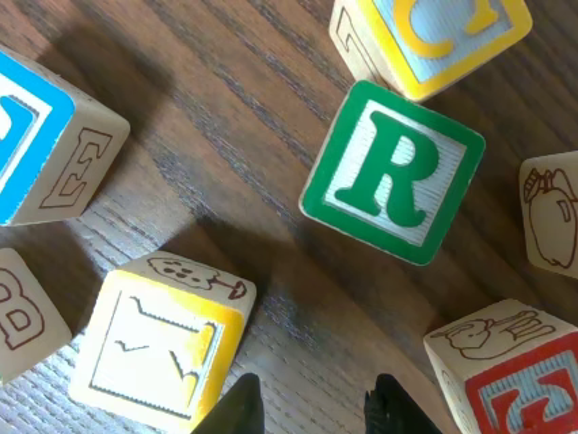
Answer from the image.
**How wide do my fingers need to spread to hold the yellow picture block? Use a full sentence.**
The physical width of the yellow picture block comes out to 3.0 cm.

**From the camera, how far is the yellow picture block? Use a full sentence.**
The yellow picture block sits 9.1 cm from the camera.

